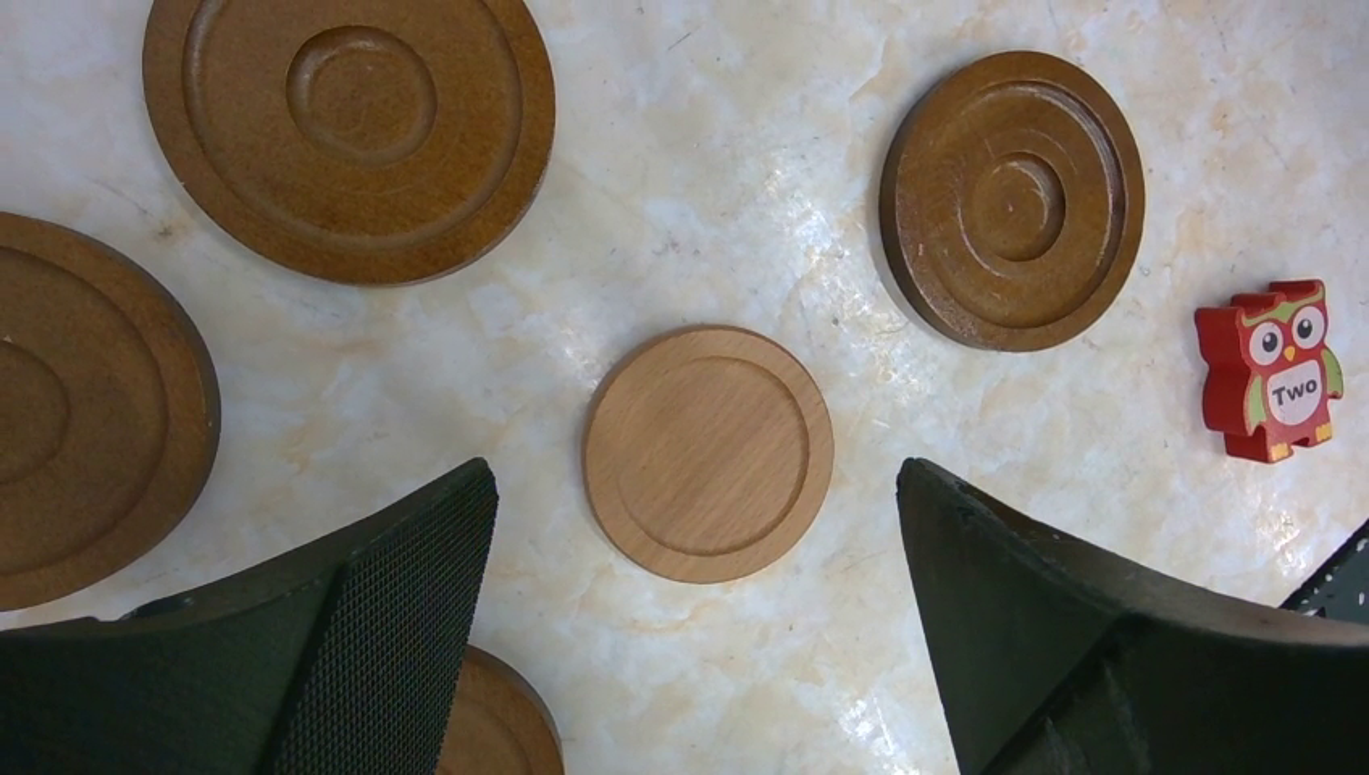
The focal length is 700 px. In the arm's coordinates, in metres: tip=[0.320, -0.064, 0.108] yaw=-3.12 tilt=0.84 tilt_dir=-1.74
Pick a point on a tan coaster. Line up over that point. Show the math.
Tan coaster: at (711, 427)
Spot straight below the gripper: (642, 433)
Error right in the picture ≈ 0.023 m
Error up in the picture ≈ 0.002 m
Picture right, in the arm's axes = (cos(yaw), sin(yaw)) = (cos(-3.12), sin(-3.12)) = (-1.000, -0.022)
Picture up, in the arm's axes = (-sin(yaw), cos(yaw)) = (0.022, -1.000)
Move = error right · picture right + error up · picture up = 0.023 · (-1.000, -0.022) + 0.002 · (0.022, -1.000) = (-0.023, -0.003) m
Target = tip + move = (0.320, -0.064) + (-0.023, -0.003) = (0.297, -0.067) m
Distance to move = √((-0.023)² + (-0.003)²) = 0.023 m
Lined up already (within 0.02 m)? 0.023 ≥ 0.02, so no
